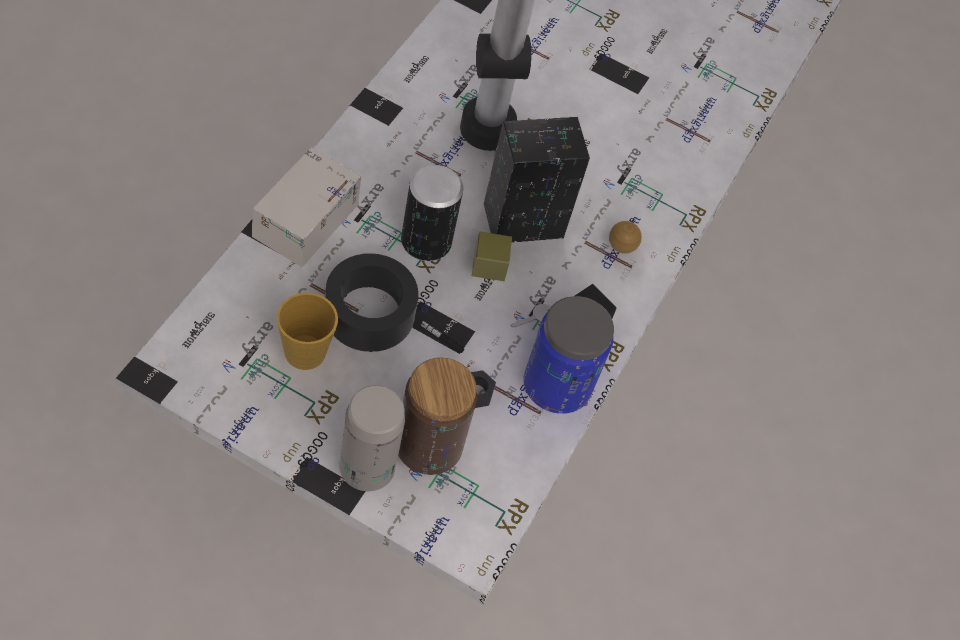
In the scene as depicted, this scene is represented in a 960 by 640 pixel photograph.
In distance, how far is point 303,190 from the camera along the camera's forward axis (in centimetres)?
173.5

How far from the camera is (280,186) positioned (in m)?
1.734

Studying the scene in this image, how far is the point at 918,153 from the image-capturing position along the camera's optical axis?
293.4 cm

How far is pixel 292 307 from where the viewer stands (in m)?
1.643

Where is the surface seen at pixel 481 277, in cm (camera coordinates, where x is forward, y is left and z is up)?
(177.6, -0.2, 5.4)

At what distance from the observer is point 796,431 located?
2.524 m

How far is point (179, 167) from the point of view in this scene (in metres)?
2.645

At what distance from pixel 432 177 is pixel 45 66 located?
1.342 metres

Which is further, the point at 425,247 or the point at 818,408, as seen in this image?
the point at 818,408

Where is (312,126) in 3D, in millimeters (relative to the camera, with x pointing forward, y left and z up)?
(2744, 330, 382)

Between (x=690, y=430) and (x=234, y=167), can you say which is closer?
(x=690, y=430)

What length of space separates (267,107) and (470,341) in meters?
1.194

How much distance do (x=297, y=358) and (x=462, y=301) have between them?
9.22 inches

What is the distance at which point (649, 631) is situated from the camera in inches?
89.74

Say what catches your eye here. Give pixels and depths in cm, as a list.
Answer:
- key (535, 316): 175.4 cm
- plug (444, 338): 171.1 cm

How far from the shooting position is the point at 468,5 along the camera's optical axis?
2.032 m

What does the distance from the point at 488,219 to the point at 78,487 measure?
90.2 centimetres
